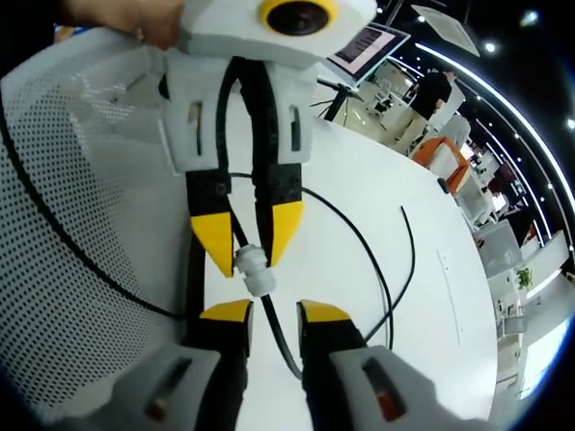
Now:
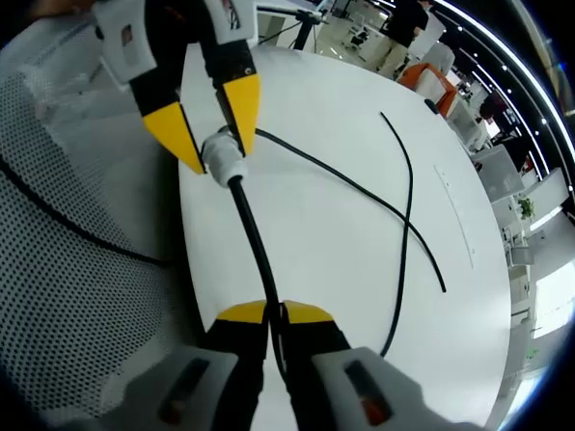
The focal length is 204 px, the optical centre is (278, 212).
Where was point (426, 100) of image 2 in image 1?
[439, 179]
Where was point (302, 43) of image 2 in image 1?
[334, 113]
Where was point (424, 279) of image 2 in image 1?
[409, 358]
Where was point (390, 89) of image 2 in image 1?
[407, 170]
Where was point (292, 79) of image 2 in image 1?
[320, 155]
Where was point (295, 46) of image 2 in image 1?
[327, 115]
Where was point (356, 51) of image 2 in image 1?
[378, 118]
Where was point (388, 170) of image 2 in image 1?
[393, 257]
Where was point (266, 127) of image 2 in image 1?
hidden
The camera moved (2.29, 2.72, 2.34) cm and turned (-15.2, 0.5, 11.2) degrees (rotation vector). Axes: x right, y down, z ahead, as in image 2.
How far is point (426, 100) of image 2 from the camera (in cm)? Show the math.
In image 1: (439, 179)
Lens distortion: too large to triangulate
Depth by eye: about 69.0 cm
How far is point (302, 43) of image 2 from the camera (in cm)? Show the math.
In image 1: (334, 113)
Lens distortion: too large to triangulate
Depth by eye: about 51.1 cm
